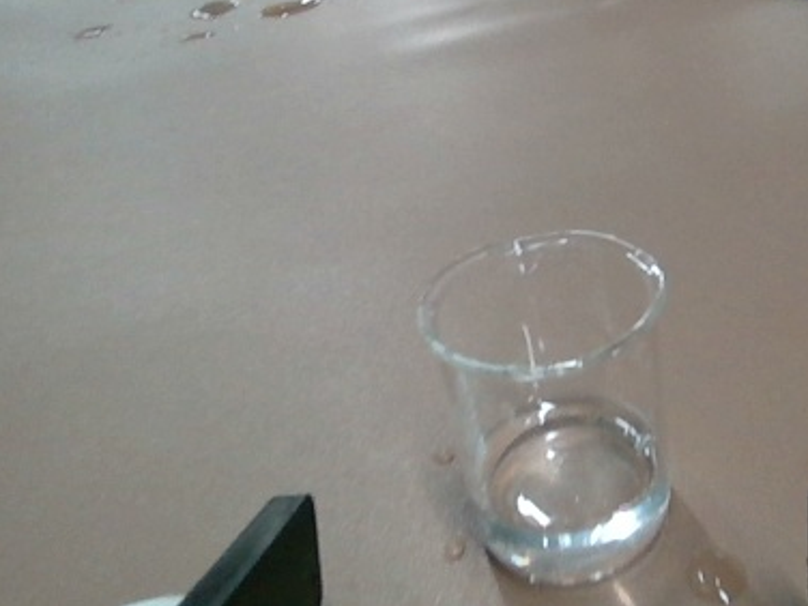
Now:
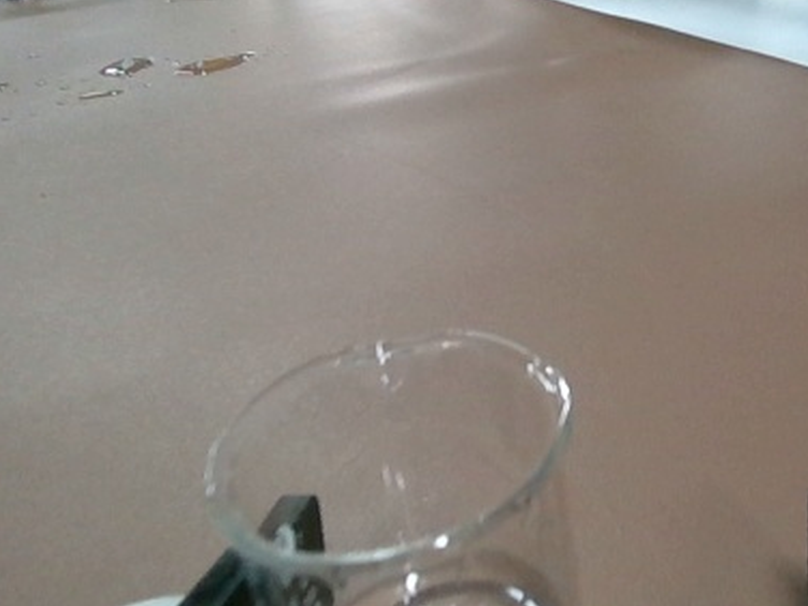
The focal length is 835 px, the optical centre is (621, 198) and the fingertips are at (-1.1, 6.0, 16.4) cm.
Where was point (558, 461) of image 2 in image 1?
[655, 321]
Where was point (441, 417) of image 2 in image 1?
[562, 294]
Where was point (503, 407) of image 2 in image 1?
[610, 286]
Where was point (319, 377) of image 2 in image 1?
[473, 265]
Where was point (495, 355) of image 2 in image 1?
[604, 248]
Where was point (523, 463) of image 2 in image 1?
[625, 325]
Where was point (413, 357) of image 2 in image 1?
[541, 250]
